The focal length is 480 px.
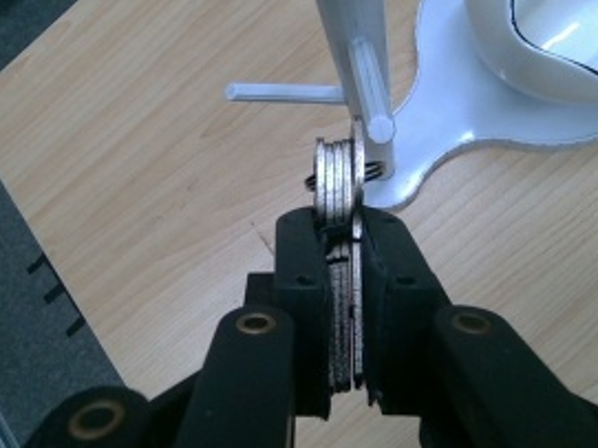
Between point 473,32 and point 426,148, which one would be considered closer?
point 473,32

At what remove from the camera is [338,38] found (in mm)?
145

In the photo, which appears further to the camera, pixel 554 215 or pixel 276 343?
pixel 554 215

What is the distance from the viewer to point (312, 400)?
0.082 meters

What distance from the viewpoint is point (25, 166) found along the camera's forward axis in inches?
15.63

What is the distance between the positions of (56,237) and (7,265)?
0.866m

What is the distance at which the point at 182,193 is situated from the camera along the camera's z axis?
365mm

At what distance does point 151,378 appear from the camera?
34.7 centimetres

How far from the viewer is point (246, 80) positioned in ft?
1.208

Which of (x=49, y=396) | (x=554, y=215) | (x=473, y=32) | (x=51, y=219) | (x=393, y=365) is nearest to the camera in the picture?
(x=393, y=365)

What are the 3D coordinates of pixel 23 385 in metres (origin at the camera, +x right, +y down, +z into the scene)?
(-0.614, 0.358, 1.045)

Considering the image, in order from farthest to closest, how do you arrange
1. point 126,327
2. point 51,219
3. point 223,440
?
point 51,219 → point 126,327 → point 223,440

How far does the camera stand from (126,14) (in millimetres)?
400

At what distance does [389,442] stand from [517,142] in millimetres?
210

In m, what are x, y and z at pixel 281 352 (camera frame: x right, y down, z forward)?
(-0.003, 0.018, 0.067)

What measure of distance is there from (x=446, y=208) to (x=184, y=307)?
0.653 ft

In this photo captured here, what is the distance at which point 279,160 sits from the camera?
353 mm

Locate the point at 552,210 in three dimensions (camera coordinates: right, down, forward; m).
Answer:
(0.163, -0.009, 0.312)

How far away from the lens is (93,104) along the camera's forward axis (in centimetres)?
39.3

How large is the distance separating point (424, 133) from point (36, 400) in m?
1.069

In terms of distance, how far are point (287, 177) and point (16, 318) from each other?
99.3cm

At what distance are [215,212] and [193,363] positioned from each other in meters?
0.110

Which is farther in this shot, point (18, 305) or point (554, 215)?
point (18, 305)
